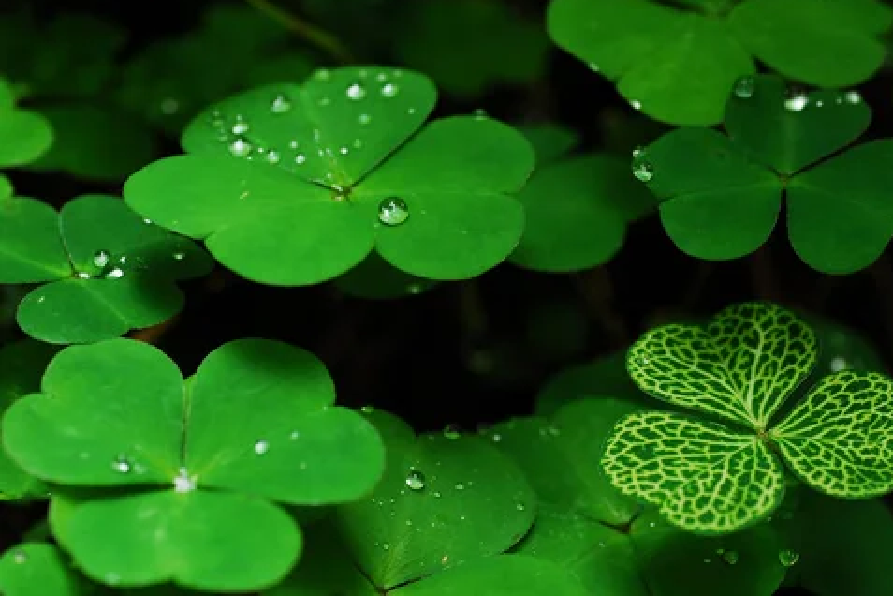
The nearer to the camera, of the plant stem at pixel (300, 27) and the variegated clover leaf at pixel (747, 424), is the variegated clover leaf.
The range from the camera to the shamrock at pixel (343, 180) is 0.176 metres.
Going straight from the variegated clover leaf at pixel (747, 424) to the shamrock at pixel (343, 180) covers 0.046 metres.
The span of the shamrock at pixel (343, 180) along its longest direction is 0.039 metres.
